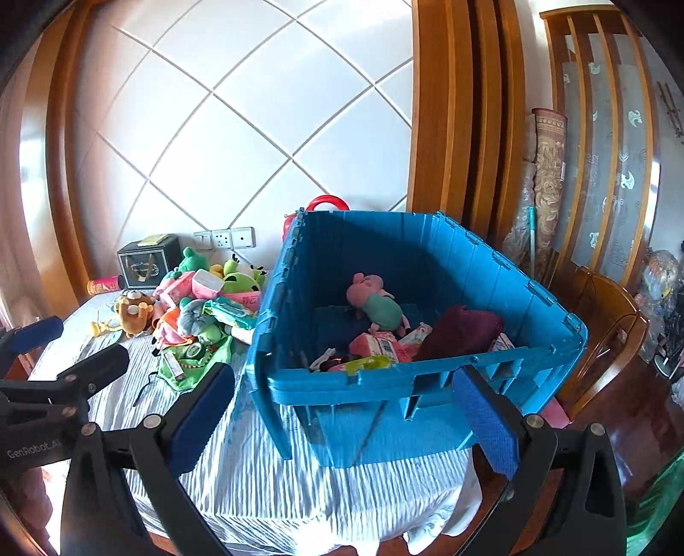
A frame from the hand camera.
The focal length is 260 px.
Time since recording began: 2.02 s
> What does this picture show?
Two black gripper arms with blue pads reach toward a table holding a large blue crate with a few items inside and a pile of soft toys beside it.
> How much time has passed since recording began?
2.02 seconds
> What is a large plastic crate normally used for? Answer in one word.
Storage
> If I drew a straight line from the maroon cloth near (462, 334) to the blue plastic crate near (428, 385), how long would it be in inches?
approximately 5.7 in
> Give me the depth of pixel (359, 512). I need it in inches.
approximately 12.3 in
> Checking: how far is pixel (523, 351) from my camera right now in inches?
approximately 9.0 in
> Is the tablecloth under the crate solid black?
No, the tablecloth is a pale, silvery white.
